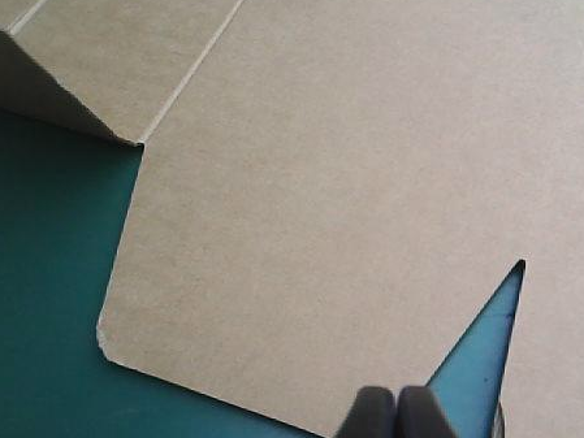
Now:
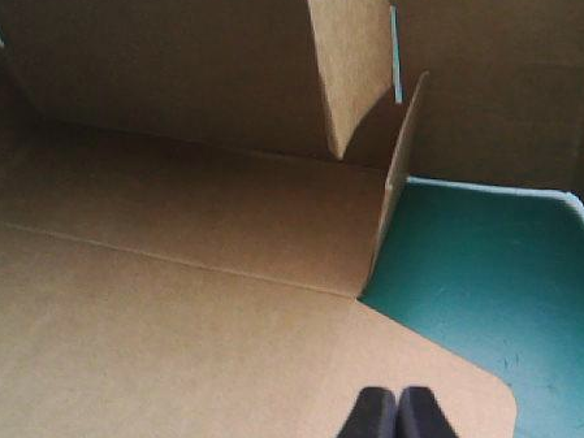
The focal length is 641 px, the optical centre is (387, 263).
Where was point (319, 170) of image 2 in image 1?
out of view
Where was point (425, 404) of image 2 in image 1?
on the gripper
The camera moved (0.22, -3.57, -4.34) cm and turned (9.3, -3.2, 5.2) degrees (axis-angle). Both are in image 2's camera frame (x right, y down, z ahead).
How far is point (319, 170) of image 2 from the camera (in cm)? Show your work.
Same point in image 1: out of view, so can't triangulate
Depth ≈ 42.1 cm
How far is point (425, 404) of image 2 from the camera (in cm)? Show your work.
Same point in image 1: it moves with the camera, so can't triangulate
Depth ≈ 11.0 cm
